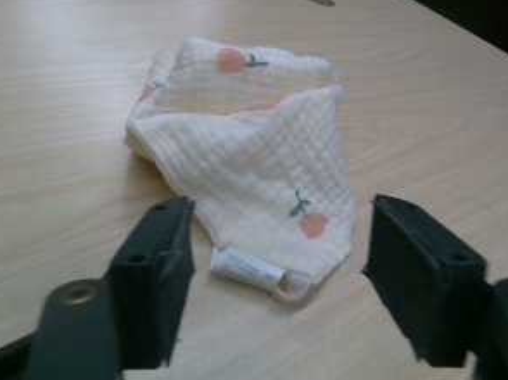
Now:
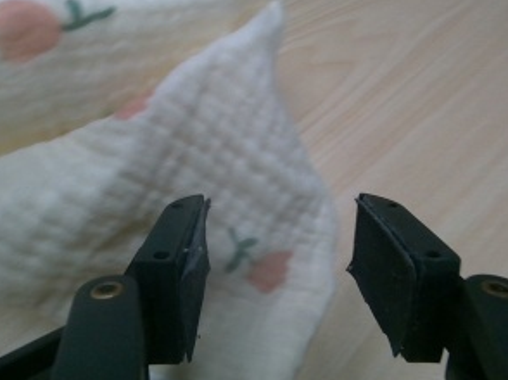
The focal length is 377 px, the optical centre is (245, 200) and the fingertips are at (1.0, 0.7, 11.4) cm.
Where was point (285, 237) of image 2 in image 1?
[326, 208]
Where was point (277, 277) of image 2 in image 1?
[317, 230]
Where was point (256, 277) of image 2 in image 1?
[305, 225]
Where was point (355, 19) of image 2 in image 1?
[379, 119]
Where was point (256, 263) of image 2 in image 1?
[307, 216]
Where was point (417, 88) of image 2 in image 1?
[416, 165]
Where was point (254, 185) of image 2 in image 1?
[316, 168]
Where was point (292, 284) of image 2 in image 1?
[326, 237]
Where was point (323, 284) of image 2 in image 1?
[344, 242]
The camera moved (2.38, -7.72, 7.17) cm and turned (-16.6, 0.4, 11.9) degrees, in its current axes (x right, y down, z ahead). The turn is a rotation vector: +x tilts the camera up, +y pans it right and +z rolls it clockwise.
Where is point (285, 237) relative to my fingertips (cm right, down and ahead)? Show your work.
Same point in image 1: (326, 208)
Lens distortion: small
With the camera's turn undone = (326, 208) rotated by (16.6, -0.4, -11.9) degrees = (315, 79)
Shift in y = 79 - 237 = -158 px
Pixels from centre = 79 - 200 = -121 px
Depth = (focal length · move down - pixels from centre · move ahead) / shift = (377 · (-7.72) - (-121) · 7.17) / (-158) = (-2910.44 - (-867.57)) / (-158) = -2042.87 / (-158) = 12.9 cm
Right of the camera = (x - centre x) · depth / focal length = (285 - 245) · 12.9 / 377 = 1.4 cm
Down from the camera = (y - centre y) · depth / focal length = (237 - 200) · 12.9 / 377 = 1.3 cm
Offset = (right, down, depth) - fingertips = (1.4, 1.3, 12.9) - (1.0, 0.7, 11.4) = (0.4, 0.6, 1.5) cm
Between the fingers? maybe
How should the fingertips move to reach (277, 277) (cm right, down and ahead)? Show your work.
Same point in image 1: (317, 230)
Lens distortion: small
With the camera's turn undone = (317, 230) rotated by (16.6, -0.4, -11.9) degrees = (309, 105)
Shift in y = 105 - 277 = -172 px
Pixels from centre = 105 - 200 = -95 px
Depth = (focal length · move down - pixels from centre · move ahead) / shift = (377 · (-7.72) - (-95) · 7.17) / (-172) = (-2910.44 - (-681.15)) / (-172) = -2229.29 / (-172) = 13.0 cm
Right of the camera = (x - centre x) · depth / focal length = (277 - 245) · 13.0 / 377 = 1.1 cm
Down from the camera = (y - centre y) · depth / focal length = (277 - 200) · 13.0 / 377 = 2.7 cm
Offset = (right, down, depth) - fingertips = (1.1, 2.7, 13.0) - (1.0, 0.7, 11.4) = (0.1, 2.0, 1.6) cm
Between the fingers? no
